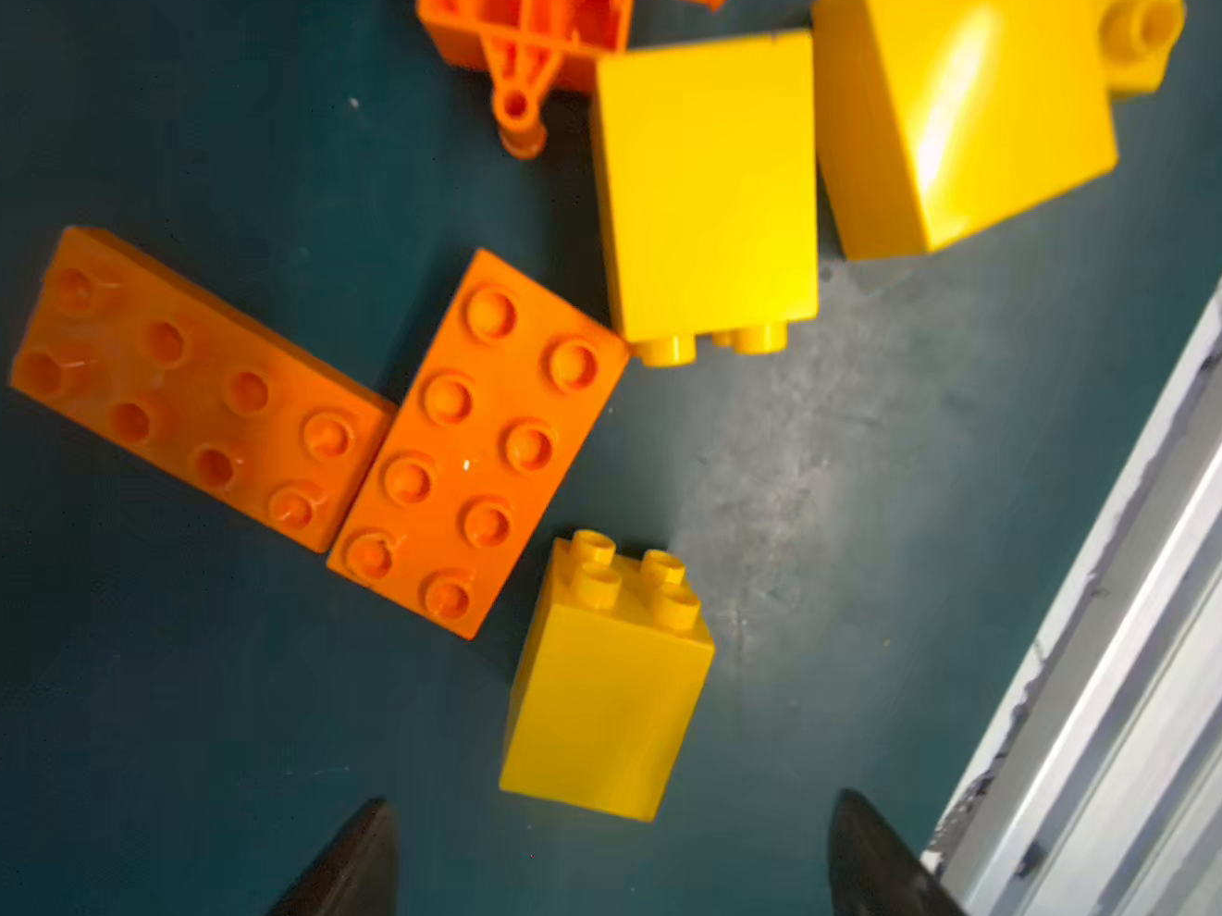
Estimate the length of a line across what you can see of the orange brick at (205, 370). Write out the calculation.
Physical size ~ 3.1 cm
Endpoints: (154, 465), (238, 312)
Size in the image = sqrt((238 - 154)**2 + (465 - 312)**2) = 175 px
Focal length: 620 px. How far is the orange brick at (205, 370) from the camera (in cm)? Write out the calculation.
Distance from the camera = focal length * physical size / size in the image = 620 * 3.1 / 175 = 11.0 cm
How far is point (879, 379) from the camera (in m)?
0.14
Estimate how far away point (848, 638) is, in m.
0.15
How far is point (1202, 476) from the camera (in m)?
0.15
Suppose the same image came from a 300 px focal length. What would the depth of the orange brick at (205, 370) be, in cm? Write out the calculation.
Distance from the camera = focal length * physical size / size in the image = 300 * 3.1 / 175 = 5.3 cm
